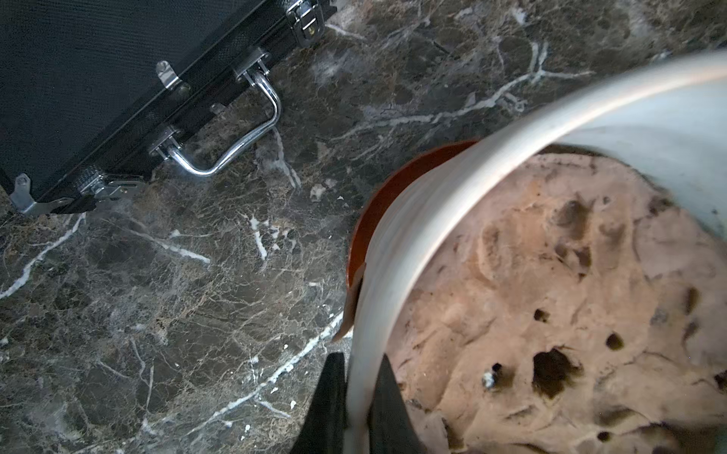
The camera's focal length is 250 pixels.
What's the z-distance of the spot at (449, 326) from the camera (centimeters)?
11.3 cm
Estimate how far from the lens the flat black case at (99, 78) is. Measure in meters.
0.178 m
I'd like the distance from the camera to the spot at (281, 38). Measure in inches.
8.0 in
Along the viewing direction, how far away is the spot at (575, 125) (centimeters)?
6.0 cm
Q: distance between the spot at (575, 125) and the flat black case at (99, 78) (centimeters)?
27.1 cm
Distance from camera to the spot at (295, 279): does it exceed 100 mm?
Yes
